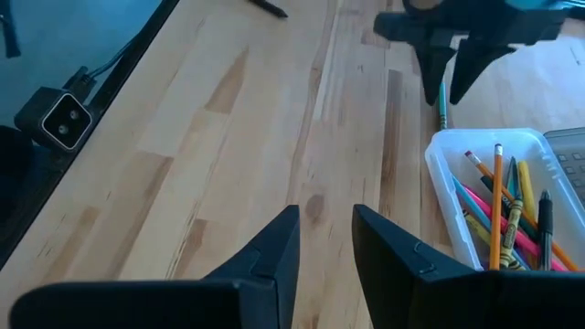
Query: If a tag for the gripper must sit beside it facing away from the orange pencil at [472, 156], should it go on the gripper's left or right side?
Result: left
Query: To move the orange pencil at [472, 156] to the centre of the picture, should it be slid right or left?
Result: left
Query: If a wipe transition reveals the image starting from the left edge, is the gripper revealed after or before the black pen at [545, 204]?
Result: before
